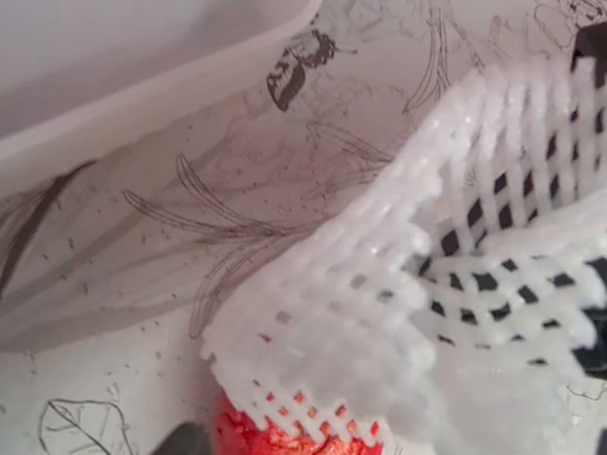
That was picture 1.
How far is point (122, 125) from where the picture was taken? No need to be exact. 10 inches
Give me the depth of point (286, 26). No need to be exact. 10 inches
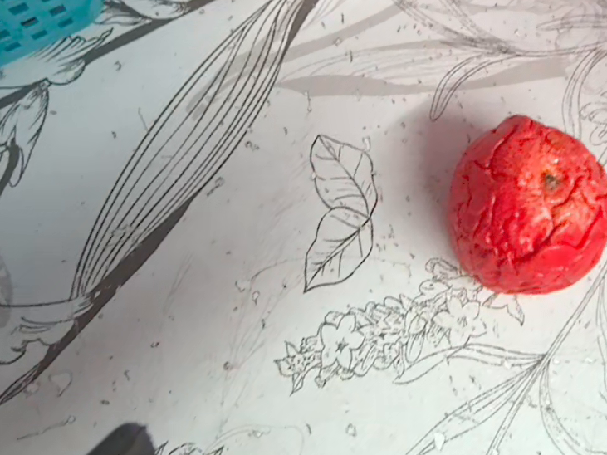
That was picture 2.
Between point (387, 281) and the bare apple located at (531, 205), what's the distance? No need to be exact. 3 inches
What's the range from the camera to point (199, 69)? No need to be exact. 10 inches
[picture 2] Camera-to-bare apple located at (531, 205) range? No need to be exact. 8 inches
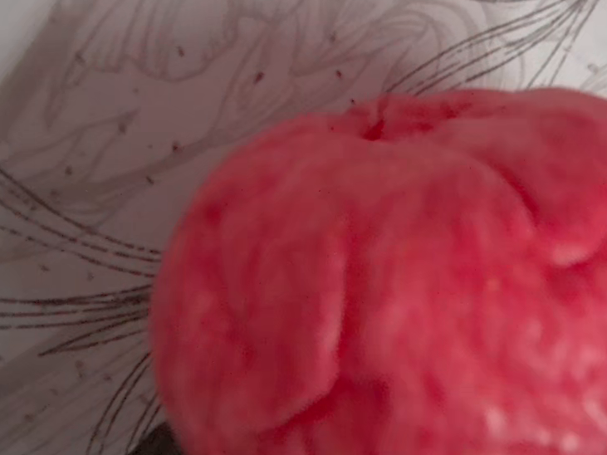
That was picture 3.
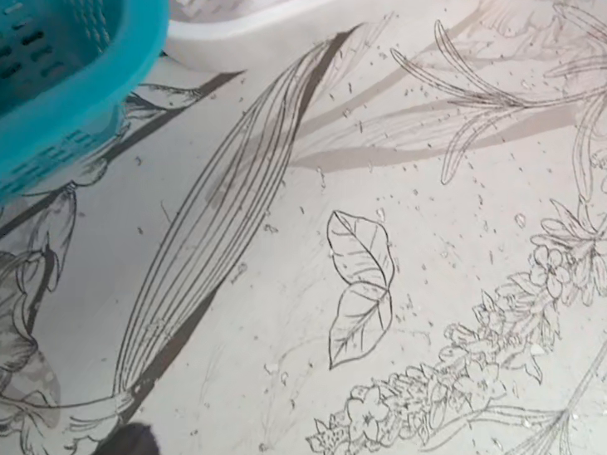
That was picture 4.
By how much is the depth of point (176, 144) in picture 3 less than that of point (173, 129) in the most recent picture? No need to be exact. 7 inches
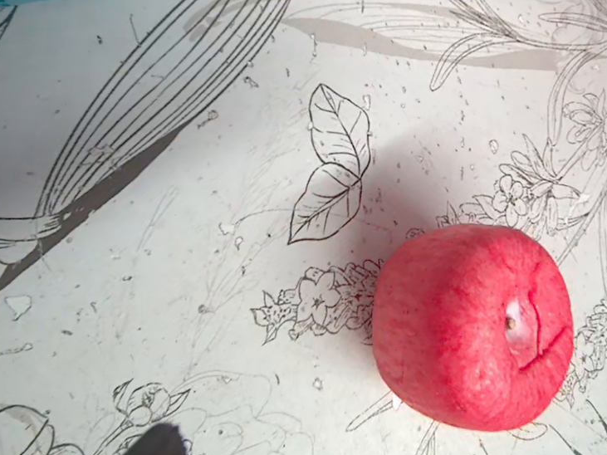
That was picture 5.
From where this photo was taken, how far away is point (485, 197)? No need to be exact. 10 inches
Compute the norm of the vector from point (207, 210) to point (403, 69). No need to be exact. 4 inches
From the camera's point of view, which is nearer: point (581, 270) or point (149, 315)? point (149, 315)
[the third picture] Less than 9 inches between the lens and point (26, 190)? yes
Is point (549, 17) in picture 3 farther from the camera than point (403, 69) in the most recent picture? no
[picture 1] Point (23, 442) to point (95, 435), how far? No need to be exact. 1 inch
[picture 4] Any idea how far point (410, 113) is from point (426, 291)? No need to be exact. 3 inches
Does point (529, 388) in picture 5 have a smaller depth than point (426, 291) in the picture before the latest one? yes
